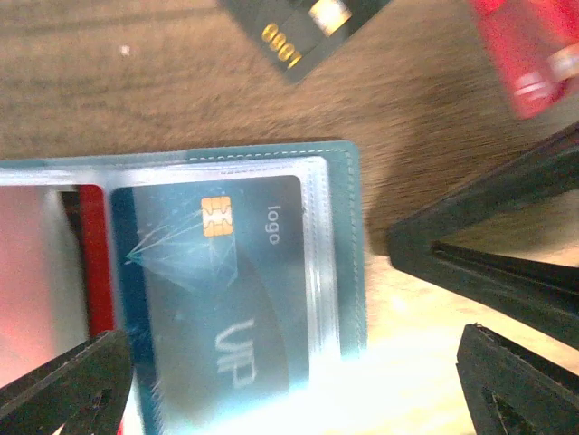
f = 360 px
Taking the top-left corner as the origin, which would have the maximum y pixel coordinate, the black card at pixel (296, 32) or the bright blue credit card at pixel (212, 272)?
the bright blue credit card

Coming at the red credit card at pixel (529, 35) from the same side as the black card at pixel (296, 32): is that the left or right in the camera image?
left

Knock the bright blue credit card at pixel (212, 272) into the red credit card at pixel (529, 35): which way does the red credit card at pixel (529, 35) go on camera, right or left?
right

